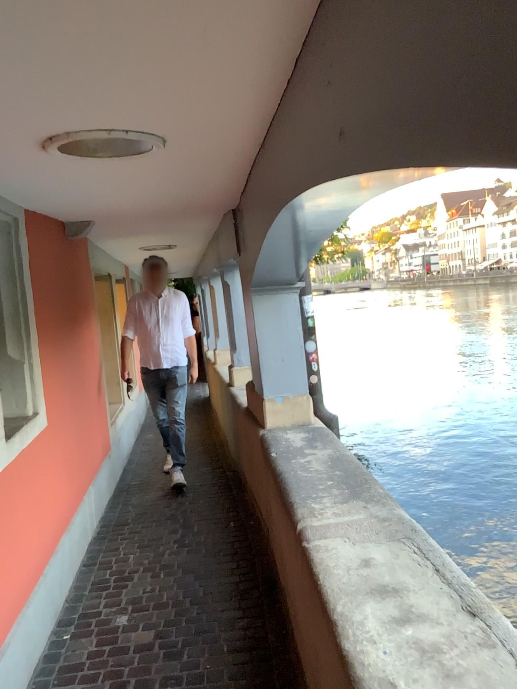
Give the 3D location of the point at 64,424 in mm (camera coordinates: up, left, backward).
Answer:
(-459, 1115, -3670)

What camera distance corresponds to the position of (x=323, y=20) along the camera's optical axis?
3.68 ft

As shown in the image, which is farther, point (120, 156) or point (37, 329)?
point (37, 329)

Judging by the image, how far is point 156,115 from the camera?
5.69 feet

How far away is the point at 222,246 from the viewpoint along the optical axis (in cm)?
439

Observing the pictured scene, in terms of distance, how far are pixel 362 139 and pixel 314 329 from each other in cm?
321

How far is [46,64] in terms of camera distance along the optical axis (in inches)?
51.4

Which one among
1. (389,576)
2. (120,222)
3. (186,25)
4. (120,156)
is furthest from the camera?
(120,222)

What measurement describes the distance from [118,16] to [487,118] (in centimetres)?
80

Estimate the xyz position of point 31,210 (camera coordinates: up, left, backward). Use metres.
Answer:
(0.70, 1.17, -3.28)

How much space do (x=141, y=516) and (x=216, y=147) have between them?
10.0 ft

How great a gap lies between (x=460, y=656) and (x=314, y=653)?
637 millimetres

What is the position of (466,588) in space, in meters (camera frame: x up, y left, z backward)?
(-0.65, -0.56, -1.71)

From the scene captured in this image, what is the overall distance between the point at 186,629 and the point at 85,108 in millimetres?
2294

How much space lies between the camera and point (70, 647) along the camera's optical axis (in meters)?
2.84

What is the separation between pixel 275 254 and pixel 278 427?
4.07 ft

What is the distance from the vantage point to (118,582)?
3457mm

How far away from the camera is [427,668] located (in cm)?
138

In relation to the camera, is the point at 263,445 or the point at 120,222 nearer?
the point at 263,445

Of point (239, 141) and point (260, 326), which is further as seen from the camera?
point (260, 326)

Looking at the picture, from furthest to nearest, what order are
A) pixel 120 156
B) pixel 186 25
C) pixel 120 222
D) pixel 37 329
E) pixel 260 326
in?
1. pixel 120 222
2. pixel 260 326
3. pixel 37 329
4. pixel 120 156
5. pixel 186 25

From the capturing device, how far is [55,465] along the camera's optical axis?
3.42 metres

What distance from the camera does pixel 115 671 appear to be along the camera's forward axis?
264 cm
